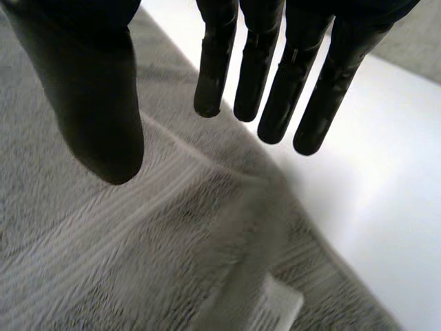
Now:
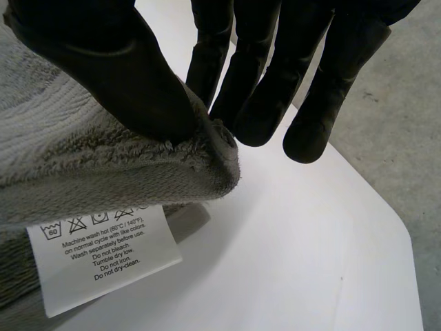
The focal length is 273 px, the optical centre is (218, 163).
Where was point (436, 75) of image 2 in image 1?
out of view
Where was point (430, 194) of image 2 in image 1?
out of view
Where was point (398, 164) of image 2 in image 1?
out of view
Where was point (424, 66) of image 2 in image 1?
out of view
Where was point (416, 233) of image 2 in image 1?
out of view
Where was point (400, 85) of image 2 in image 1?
out of view
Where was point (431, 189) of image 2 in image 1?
out of view
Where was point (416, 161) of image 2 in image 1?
out of view
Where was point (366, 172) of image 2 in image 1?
out of view
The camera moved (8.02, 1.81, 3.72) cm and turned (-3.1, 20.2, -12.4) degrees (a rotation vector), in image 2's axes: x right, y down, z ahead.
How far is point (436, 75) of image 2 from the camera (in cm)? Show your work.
In image 1: out of view, so can't triangulate
Depth by eye: about 42.7 cm
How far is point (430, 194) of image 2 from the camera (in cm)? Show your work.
In image 1: out of view, so can't triangulate
Depth by eye: about 48.6 cm
